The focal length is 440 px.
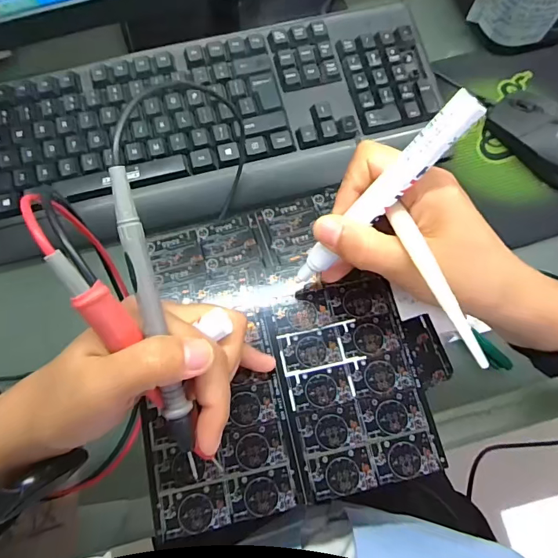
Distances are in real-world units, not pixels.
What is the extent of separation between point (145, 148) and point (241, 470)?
0.900ft

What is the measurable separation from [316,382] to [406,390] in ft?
0.179

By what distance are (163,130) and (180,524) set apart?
30.4 centimetres

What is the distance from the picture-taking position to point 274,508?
0.797ft

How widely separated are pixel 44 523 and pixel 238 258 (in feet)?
0.828

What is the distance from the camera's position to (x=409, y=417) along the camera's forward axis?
0.260 meters

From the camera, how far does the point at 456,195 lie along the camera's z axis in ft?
0.723

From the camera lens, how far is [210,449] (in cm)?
20.5

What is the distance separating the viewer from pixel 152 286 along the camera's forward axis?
0.193m

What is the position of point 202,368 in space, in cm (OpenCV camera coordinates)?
(-3.4, 3.9, 19.3)

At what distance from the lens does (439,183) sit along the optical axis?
221 mm

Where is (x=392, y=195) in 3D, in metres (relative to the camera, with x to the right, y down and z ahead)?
(0.057, -0.042, 0.219)

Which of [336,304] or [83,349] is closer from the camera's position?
[83,349]

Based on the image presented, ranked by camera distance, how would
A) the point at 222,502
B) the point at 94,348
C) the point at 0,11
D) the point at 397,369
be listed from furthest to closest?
1. the point at 0,11
2. the point at 397,369
3. the point at 222,502
4. the point at 94,348

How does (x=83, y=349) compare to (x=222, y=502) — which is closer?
(x=83, y=349)

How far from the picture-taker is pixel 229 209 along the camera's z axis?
383 mm

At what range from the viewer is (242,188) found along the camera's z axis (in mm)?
388

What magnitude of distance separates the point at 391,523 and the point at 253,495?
0.351 feet

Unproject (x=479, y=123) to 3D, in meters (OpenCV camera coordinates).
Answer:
(0.198, -0.153, 0.432)

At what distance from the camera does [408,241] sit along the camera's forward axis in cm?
22.1

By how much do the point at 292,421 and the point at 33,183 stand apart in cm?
29.2

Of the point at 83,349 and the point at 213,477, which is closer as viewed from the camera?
the point at 83,349

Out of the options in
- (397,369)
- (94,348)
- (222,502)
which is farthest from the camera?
(397,369)
